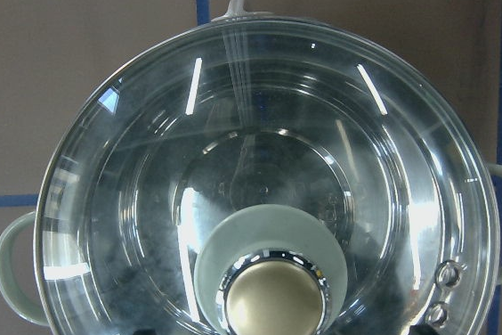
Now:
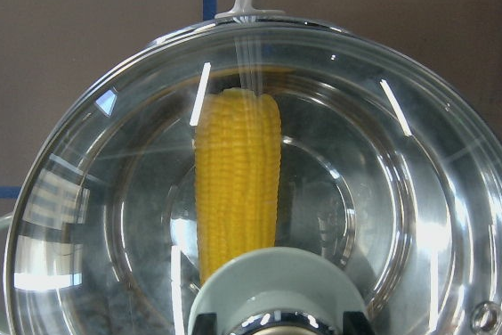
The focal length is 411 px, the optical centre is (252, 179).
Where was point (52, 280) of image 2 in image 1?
[75, 267]
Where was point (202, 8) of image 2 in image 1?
[196, 16]
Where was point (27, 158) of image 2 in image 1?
[41, 166]
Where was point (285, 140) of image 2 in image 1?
[279, 131]
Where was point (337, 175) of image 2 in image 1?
[332, 161]
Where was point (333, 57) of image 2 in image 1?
[313, 45]
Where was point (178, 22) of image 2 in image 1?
[175, 32]
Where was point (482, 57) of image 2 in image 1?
[459, 45]
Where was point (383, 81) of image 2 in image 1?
[359, 66]
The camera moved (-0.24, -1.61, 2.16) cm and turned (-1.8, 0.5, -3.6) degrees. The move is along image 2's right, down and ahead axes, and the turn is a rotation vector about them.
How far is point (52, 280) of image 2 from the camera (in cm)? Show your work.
Match in image 1: (75, 267)
Lens distortion: small
With the camera's turn undone = (75, 267) rotated by (1.8, -0.5, 3.6) degrees = (67, 243)
Disparity in y = 243 - 280 = -37 px
Pixels from centre = 243 - 179 = 64 px
Depth = (focal length * move down - pixels from centre * move ahead) / disparity = (411 * (-1.61) - 64 * 2.16) / (-37) = (-661.71 - 138.24) / (-37) = -799.95 / (-37) = 21.6 cm
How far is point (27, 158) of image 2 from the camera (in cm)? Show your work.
Match in image 1: (41, 166)
Lens distortion: small
With the camera's turn undone = (41, 166) rotated by (1.8, -0.5, 3.6) degrees = (38, 140)
Disparity in y = 140 - 158 = -18 px
Pixels from centre = 140 - 179 = -39 px
Depth = (focal length * move down - pixels from centre * move ahead) / disparity = (411 * (-1.61) - (-39) * 2.16) / (-18) = (-661.71 - (-84.24)) / (-18) = -577.47 / (-18) = 32.1 cm
